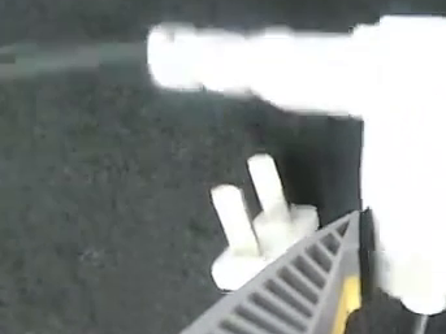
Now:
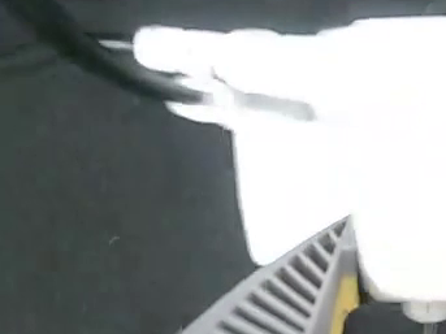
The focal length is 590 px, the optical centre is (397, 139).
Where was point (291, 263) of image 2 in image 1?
on the gripper
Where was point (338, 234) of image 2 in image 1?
moved
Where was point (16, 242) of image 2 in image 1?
out of view
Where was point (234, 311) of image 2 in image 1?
on the gripper
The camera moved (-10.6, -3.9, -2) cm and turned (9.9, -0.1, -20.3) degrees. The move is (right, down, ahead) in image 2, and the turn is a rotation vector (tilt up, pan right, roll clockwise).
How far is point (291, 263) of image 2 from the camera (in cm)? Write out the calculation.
Match in image 1: it moves with the camera, so can't triangulate
Depth: about 11.0 cm
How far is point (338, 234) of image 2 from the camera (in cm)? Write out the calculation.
Match in image 1: it moved, so can't triangulate
Depth: about 12.1 cm
